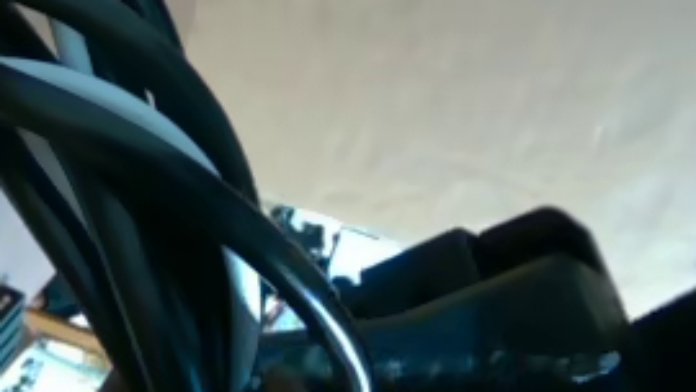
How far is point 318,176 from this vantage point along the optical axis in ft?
3.03

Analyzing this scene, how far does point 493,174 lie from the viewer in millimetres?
887

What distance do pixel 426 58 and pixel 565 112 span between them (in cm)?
14.0

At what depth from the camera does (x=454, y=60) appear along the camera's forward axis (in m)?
0.83

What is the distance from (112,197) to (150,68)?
1.3 cm

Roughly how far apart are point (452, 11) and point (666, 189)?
0.27 m

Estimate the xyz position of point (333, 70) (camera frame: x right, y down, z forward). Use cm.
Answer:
(-1.7, -12.8, 85.8)

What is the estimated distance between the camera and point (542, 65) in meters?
0.82

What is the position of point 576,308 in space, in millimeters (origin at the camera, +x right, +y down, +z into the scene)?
(39, 19, 157)

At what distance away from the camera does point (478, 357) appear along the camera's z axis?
0.14m

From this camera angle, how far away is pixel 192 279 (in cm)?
7.8

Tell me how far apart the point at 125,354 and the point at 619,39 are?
782 mm

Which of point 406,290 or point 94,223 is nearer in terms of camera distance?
point 94,223

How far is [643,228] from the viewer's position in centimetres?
88.8

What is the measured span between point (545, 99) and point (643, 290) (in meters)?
0.23

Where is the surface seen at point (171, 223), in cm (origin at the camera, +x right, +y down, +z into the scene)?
(-1.6, 0.2, 7.5)

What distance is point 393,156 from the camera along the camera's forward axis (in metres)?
0.90

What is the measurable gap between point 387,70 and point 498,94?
10.8 centimetres

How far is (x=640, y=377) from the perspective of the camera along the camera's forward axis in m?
0.16
